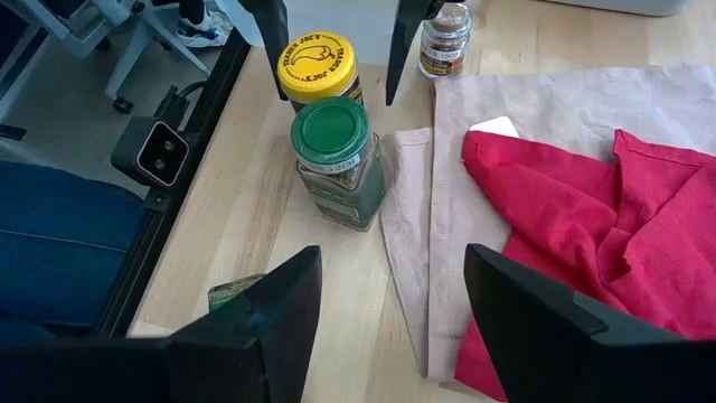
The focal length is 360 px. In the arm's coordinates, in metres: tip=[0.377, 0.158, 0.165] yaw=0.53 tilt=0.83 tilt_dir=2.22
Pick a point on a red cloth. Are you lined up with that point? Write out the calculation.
Red cloth: at (612, 219)
Spot straight below the gripper: (404, 332)
Gap right in the image ≈ 0.146 m
Gap up in the image ≈ 0.067 m
Image right, in the arm's axes = (cos(yaw), sin(yaw)) = (cos(0.53), sin(0.53)) = (0.863, 0.506)
Image up, in the arm's axes = (-sin(yaw), cos(yaw)) = (-0.506, 0.863)
Move = gap right × image right + gap up × image up = 0.146 × (0.863, 0.506) + 0.067 × (-0.506, 0.863) = (0.092, 0.132) m
New position = tip + move = (0.377, 0.158) + (0.092, 0.132) = (0.469, 0.290) m
Distance to move = √(0.092² + 0.132²) = 0.161 m
Lined up (within 0.02 m)? 0.161 ≥ 0.02, so no
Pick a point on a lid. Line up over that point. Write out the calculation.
Lid: at (317, 62)
Spot straight below the gripper: (404, 332)
Gap right in the image ≈ -0.041 m
Gap up in the image ≈ 0.140 m
Image right, in the arm's axes = (cos(yaw), sin(yaw)) = (cos(0.53), sin(0.53)) = (0.863, 0.506)
Image up, in the arm's axes = (-sin(yaw), cos(yaw)) = (-0.506, 0.863)
Move = gap right × image right + gap up × image up = -0.041 × (0.863, 0.506) + 0.140 × (-0.506, 0.863) = (-0.106, 0.100) m
New position = tip + move = (0.377, 0.158) + (-0.106, 0.100) = (0.271, 0.258) m
Distance to move = √((-0.106)² + 0.100²) = 0.146 m
Lined up before moving (within 0.02 m)? 0.146 ≥ 0.02, so no
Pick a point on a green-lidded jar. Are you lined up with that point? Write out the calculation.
Green-lidded jar: at (333, 139)
Spot straight below the gripper: (404, 332)
Gap right in the image ≈ -0.030 m
Gap up in the image ≈ 0.087 m
Image right, in the arm's axes = (cos(yaw), sin(yaw)) = (cos(0.53), sin(0.53)) = (0.863, 0.506)
Image up, in the arm's axes = (-sin(yaw), cos(yaw)) = (-0.506, 0.863)
Move = gap right × image right + gap up × image up = -0.030 × (0.863, 0.506) + 0.087 × (-0.506, 0.863) = (-0.070, 0.060) m
New position = tip + move = (0.377, 0.158) + (-0.070, 0.060) = (0.307, 0.218) m
Distance to move = √((-0.070)² + 0.060²) = 0.092 m
Lined up (within 0.02 m)? 0.092 ≥ 0.02, so no
